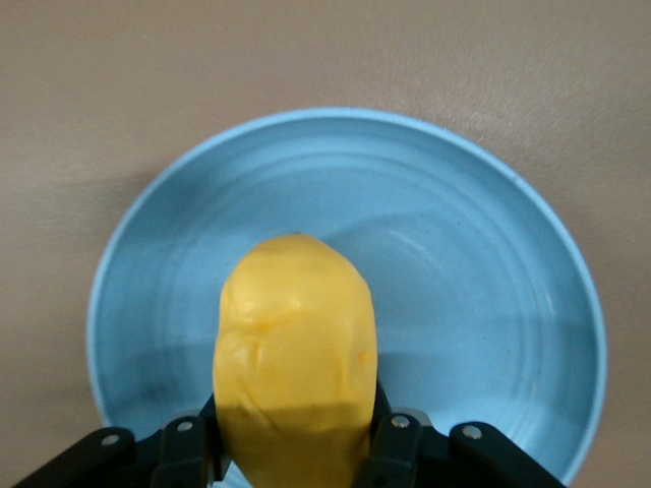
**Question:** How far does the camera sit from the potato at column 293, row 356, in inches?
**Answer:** 4.4 in

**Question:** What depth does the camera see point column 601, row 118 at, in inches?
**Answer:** 5.8 in

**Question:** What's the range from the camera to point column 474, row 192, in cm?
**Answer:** 14.5 cm

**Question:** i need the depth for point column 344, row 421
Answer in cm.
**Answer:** 11.1 cm

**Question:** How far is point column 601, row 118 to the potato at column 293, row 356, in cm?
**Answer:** 14.2 cm

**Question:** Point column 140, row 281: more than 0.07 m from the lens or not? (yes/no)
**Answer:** yes

